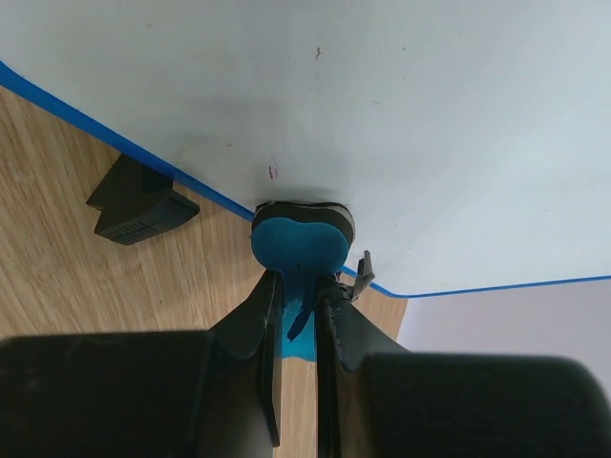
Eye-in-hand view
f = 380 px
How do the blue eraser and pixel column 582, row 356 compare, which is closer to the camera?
the blue eraser
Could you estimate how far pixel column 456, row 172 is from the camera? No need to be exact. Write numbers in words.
one hundred seventeen millimetres
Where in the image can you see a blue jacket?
can't see any blue jacket
